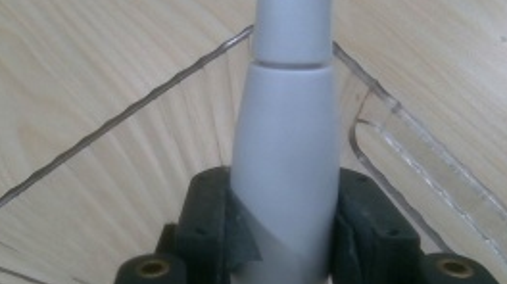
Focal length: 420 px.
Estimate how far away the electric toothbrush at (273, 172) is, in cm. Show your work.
Real size ≈ 2.2 cm
Endpoints: (231, 172), (338, 173)
Apparent size = √((338 − 231)² + (173 − 172)²) = 107 px
Distance from the camera = focal length × real size / apparent size = 420 × 2.2 / 107 = 8.6 cm
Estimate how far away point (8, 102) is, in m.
0.225
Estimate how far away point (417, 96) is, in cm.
22.0
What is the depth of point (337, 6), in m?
0.247
